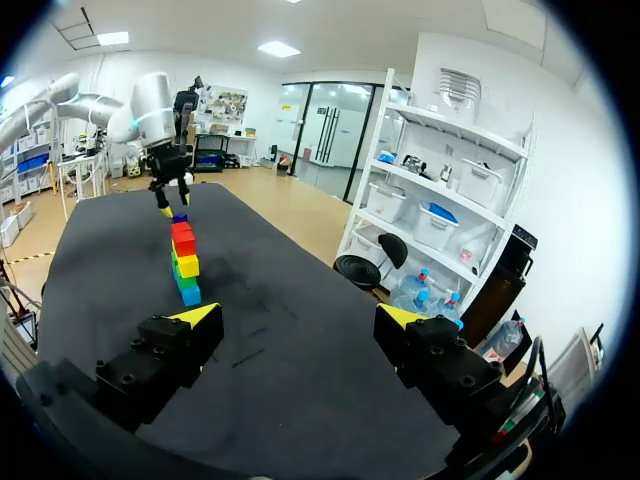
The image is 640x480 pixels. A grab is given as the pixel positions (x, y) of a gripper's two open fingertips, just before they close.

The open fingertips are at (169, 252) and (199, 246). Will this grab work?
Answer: Yes

